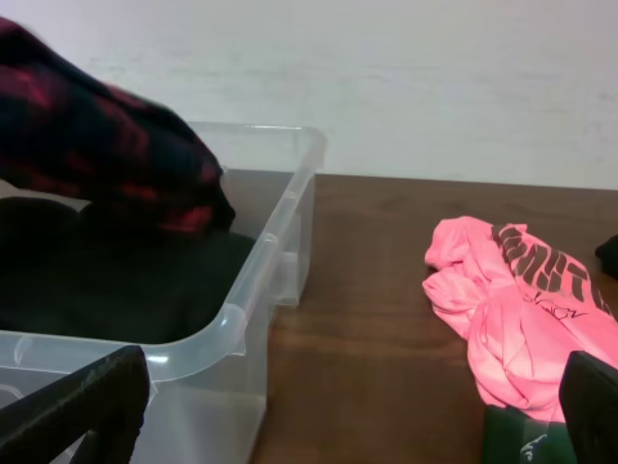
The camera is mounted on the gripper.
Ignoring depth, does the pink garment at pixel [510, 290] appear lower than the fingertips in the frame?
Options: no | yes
no

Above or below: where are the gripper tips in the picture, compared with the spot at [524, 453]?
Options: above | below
above

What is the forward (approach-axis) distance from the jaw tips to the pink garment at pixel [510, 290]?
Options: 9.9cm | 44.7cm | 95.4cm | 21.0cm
21.0cm

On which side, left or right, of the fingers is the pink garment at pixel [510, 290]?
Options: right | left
right

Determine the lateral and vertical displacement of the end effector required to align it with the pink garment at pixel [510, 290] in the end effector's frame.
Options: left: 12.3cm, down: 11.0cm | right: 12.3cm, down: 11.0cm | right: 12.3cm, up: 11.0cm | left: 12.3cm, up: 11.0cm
right: 12.3cm, down: 11.0cm

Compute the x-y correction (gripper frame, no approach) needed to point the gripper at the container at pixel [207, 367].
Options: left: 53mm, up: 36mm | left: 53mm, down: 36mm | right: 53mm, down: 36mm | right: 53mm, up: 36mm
left: 53mm, down: 36mm

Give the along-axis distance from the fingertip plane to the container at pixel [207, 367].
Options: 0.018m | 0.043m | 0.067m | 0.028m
0.043m

